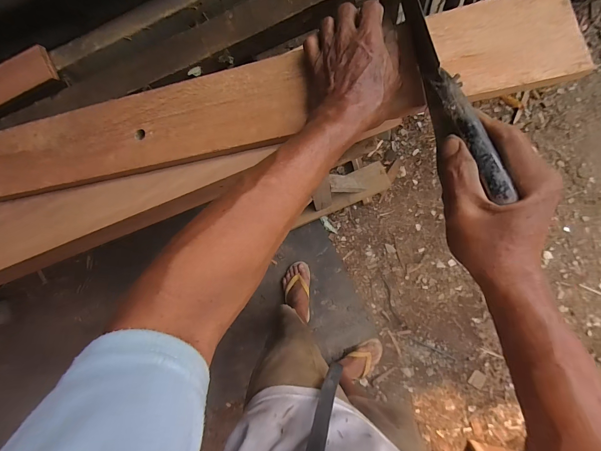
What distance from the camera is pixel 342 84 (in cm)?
29.8

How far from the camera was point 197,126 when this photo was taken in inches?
14.34

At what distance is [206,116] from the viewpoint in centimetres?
36.3

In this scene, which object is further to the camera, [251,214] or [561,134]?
[561,134]

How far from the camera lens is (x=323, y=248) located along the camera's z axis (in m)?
1.190

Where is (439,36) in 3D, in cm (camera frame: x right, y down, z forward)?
(15.1, -20.7, 34.0)

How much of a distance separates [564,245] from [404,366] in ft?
2.306

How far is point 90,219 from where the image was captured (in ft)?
1.305

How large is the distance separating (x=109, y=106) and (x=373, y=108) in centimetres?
33.1

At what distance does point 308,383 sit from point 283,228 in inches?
15.76

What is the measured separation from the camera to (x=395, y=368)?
3.717 feet

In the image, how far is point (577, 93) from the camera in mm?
1159

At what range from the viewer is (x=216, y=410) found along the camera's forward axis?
3.833ft

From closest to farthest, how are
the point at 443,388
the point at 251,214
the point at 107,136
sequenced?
the point at 251,214
the point at 107,136
the point at 443,388

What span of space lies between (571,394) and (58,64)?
69.1 centimetres

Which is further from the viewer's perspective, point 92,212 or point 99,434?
point 92,212

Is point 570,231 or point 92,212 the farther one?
point 570,231

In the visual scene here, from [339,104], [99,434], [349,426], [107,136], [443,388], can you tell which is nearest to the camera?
[99,434]

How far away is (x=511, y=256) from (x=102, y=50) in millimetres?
560

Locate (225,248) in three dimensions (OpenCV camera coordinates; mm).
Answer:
(-52, 15, 205)

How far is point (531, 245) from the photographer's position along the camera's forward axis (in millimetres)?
240

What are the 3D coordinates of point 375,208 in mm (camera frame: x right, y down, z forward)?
(285, -65, 1197)

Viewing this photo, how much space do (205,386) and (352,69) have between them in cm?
29.3
